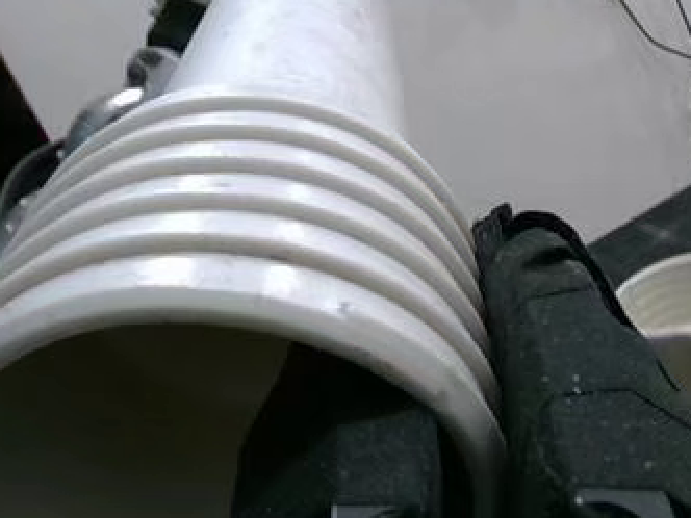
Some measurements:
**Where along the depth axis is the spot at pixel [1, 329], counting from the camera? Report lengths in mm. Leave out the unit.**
65

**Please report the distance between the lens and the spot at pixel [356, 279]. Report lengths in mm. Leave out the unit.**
66

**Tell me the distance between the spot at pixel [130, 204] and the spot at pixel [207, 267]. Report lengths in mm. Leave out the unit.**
10

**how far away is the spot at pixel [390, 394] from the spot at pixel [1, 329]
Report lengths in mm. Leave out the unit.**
30

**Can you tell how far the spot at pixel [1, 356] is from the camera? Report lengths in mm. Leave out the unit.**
66

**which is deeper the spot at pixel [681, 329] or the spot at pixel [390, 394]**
spot at pixel [681, 329]

